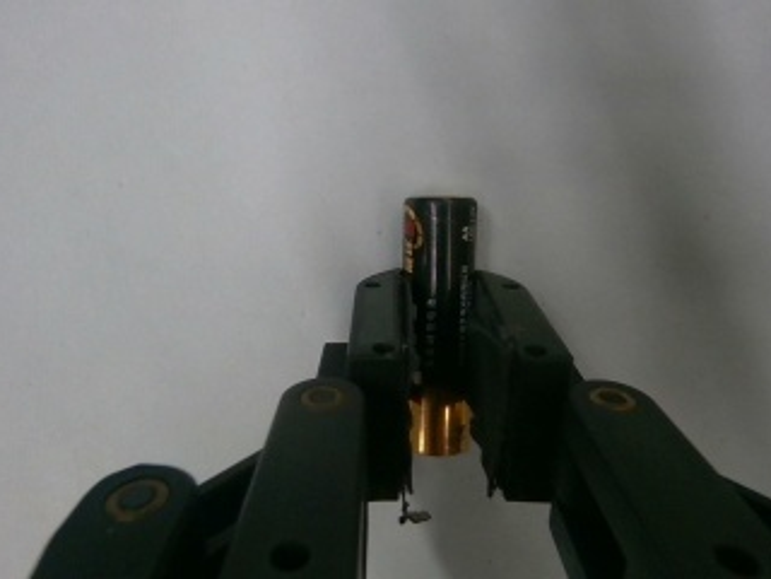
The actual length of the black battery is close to 3.2 cm.
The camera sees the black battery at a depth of 8.6 cm.
